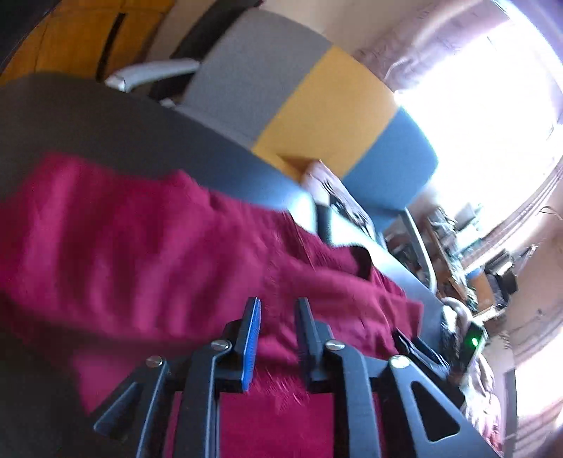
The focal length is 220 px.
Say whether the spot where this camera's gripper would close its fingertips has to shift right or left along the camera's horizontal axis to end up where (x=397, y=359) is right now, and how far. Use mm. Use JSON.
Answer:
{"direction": "right", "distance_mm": 46}

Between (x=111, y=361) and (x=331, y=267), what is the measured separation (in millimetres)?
233

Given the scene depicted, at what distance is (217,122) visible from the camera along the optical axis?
0.71m

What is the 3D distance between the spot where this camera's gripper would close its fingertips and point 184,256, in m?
0.07

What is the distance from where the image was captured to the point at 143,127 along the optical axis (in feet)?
0.71

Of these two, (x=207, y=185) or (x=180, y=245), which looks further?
(x=207, y=185)

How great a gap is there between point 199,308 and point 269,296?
60 mm

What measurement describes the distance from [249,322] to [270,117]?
0.80 meters

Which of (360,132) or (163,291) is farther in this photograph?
(360,132)

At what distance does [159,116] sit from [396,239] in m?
1.56

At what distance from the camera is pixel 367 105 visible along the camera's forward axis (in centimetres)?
66.3

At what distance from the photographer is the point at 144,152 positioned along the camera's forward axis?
0.20m

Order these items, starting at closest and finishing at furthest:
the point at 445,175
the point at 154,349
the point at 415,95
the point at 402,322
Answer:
1. the point at 154,349
2. the point at 402,322
3. the point at 415,95
4. the point at 445,175

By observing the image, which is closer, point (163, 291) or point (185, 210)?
point (163, 291)

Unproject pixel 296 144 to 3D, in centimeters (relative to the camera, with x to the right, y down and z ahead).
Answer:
(7.3, -38.6, 77.5)

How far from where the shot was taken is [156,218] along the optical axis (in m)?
0.14

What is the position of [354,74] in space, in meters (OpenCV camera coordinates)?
(0.291, -0.646, 0.595)

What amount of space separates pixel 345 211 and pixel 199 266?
26.38 inches

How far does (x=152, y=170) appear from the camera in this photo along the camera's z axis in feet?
0.64

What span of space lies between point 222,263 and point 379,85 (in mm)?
903

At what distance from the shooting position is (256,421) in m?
0.12

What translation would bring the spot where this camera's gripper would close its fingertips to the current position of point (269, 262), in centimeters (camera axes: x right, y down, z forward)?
(-0.7, -1.8, 6.0)

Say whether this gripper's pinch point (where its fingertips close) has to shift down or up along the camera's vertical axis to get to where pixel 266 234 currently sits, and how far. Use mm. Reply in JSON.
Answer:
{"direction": "up", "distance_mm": 43}

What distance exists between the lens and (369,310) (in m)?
0.22

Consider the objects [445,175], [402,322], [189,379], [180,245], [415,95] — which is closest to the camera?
[189,379]

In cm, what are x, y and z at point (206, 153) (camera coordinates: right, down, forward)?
(-9.5, -12.0, 25.9)

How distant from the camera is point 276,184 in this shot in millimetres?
312
